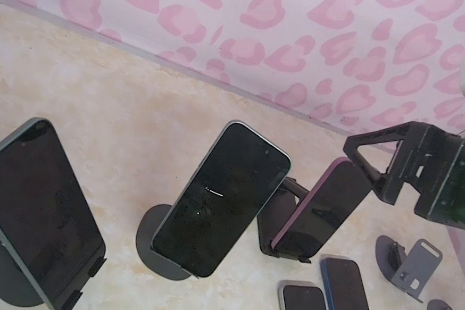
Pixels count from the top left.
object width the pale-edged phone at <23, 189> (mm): 71
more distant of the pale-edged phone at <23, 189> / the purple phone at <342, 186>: purple phone
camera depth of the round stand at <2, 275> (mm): 321
